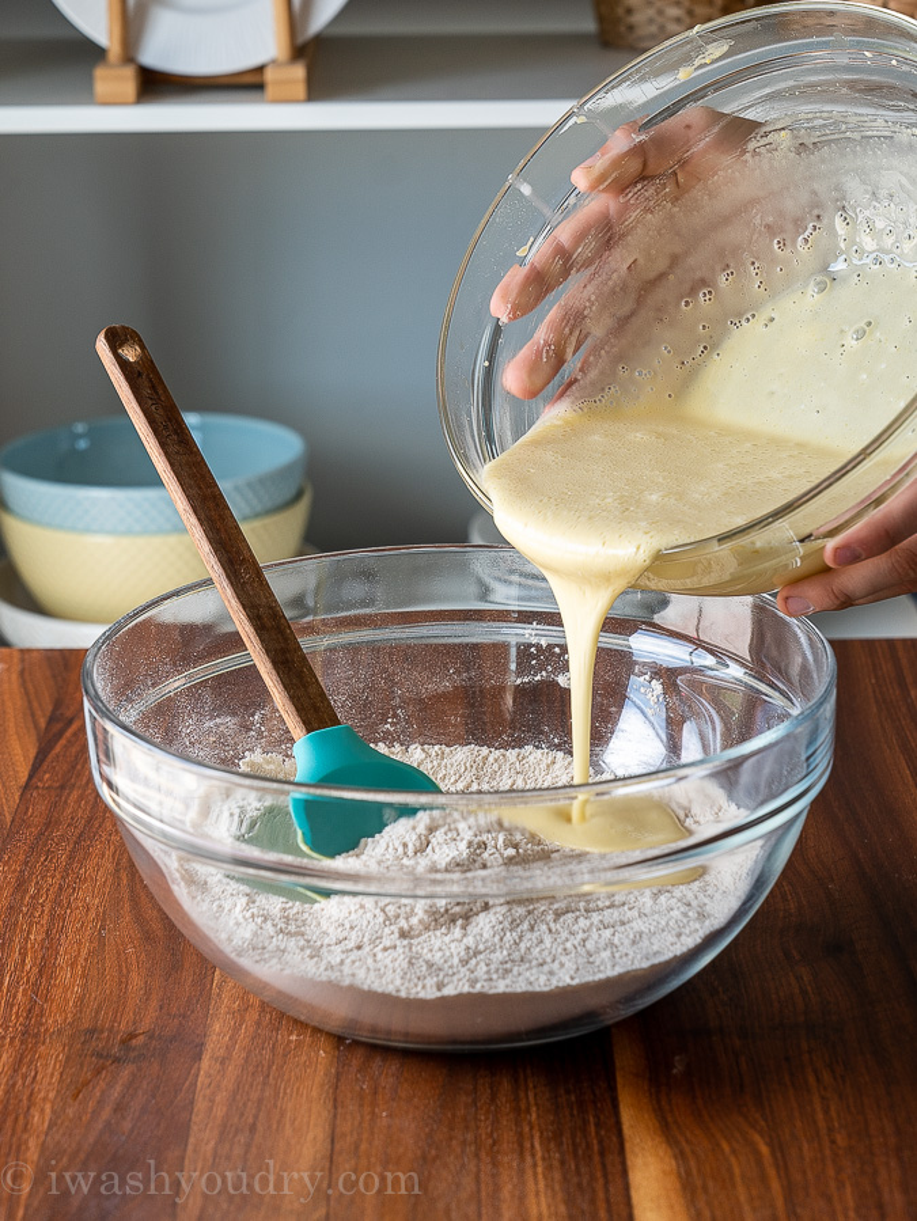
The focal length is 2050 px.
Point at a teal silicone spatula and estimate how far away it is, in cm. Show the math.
Pixel: (258, 615)
Edge pixels: (112, 326), (368, 835)
Size in pixels = √((368 − 112)² + (835 − 326)²) = 570 px
Physical size ≈ 22.0 cm
Depth = focal length × physical size ÷ size in pixels = 2050 × 22.0 ÷ 570 = 79.1 cm
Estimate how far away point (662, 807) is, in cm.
66.0
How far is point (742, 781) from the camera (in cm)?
67.1
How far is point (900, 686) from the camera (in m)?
0.95
